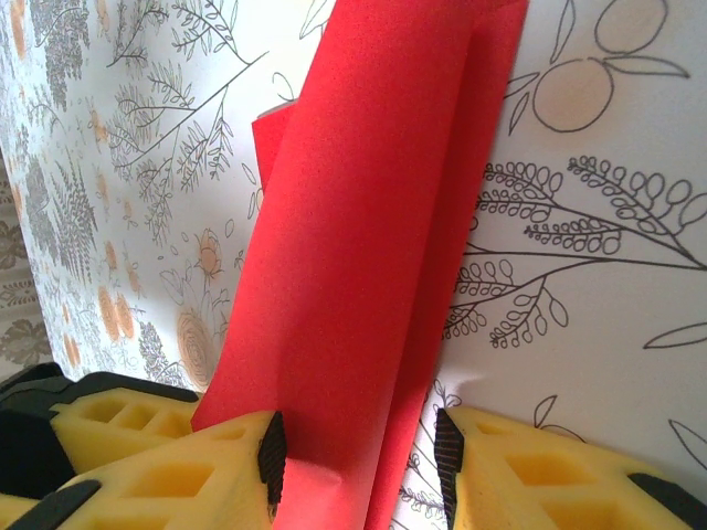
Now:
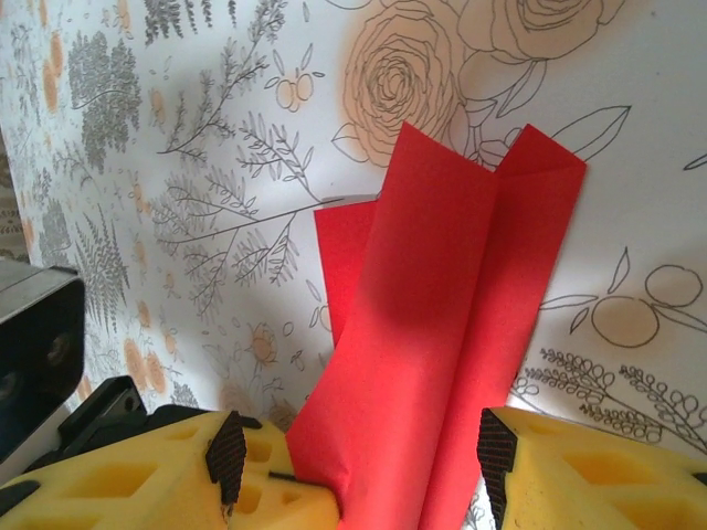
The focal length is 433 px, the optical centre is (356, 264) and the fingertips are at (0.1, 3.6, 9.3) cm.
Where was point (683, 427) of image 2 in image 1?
[646, 222]
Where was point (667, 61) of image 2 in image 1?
out of view
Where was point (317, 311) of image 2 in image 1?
[253, 197]
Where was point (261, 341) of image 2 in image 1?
[207, 251]
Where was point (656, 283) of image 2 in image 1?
[608, 26]
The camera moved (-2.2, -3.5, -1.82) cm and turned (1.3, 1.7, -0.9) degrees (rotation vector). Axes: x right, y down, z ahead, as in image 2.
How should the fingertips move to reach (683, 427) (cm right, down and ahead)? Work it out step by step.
In image 1: (646, 222)
Lens distortion: small
With the camera's turn undone = (646, 222) rotated by (-1.3, -1.7, 0.9) degrees = (628, 237)
Shift in y = 237 - 427 = -190 px
Pixels from centre = 237 - 264 = -27 px
Depth = (focal length · move down - pixels from centre · move ahead) / shift = (433 · (-3.5) - (-27) · (-1.82)) / (-190) = (-1515.5 - 49.14) / (-190) = -1564.64 / (-190) = 8.2 cm
Right of the camera = (x - centre x) · depth / focal length = (683 - 356) · 8.2 / 433 = 6.2 cm
Down from the camera = (y - centre y) · depth / focal length = (427 - 264) · 8.2 / 433 = 3.1 cm
From the fingertips = (right, down, depth) - fingertips = (6.2, 3.1, 8.2) - (0.1, 3.6, 9.3) = (6.1, -0.5, -1.1) cm
Is that point where the fingertips would close? no
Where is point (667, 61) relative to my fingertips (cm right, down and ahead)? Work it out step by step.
In image 1: out of view, so can't triangulate
Depth by eye ≈ 7.3 cm
Right of the camera = (x - centre x) · depth / focal length = (667 - 356) · 7.3 / 433 = 5.2 cm
Down from the camera = (y - centre y) · depth / focal length = (61 - 264) · 7.3 / 433 = -3.4 cm
From the fingertips = (right, down, depth) - fingertips = (5.2, -3.4, 7.3) - (0.1, 3.6, 9.3) = (5.1, -7.0, -2.0) cm
Is that point where the fingertips would close? no
